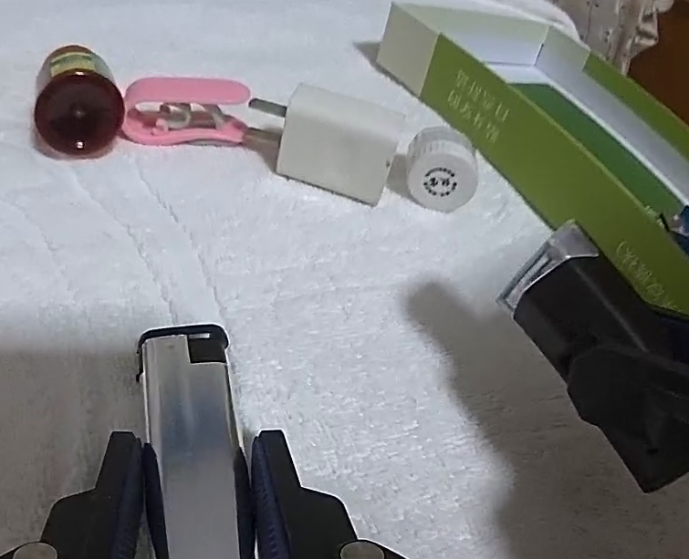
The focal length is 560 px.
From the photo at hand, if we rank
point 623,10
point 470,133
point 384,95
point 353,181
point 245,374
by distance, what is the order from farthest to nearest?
point 623,10, point 384,95, point 470,133, point 353,181, point 245,374

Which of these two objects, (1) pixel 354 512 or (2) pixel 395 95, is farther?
(2) pixel 395 95

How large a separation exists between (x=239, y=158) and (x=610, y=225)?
0.142 metres

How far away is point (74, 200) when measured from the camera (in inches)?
6.56

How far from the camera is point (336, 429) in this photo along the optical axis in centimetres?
13.8

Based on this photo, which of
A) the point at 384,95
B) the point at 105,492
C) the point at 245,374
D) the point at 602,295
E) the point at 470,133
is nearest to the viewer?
the point at 105,492

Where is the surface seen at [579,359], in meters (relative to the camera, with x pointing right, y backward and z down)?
(0.053, -0.116, 0.016)

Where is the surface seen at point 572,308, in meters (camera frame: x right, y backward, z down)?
(0.053, -0.122, 0.006)

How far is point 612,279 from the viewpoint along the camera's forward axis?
12.2 cm

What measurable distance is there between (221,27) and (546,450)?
0.254 meters

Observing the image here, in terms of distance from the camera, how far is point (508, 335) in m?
0.176

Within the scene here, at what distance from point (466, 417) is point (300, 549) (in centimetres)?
8.2

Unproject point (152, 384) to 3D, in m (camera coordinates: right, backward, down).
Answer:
(-0.043, -0.121, 0.024)

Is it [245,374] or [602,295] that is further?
[245,374]

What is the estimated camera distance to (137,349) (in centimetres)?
13.0

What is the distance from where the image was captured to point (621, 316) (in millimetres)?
117

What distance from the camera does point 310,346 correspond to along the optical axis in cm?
15.3

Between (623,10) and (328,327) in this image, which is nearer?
(328,327)

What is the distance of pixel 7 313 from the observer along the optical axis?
0.132 m

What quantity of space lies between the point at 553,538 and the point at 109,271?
5.71 inches

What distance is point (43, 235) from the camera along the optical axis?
153 millimetres

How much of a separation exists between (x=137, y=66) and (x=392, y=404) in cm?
19.1

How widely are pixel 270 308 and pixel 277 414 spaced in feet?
0.111
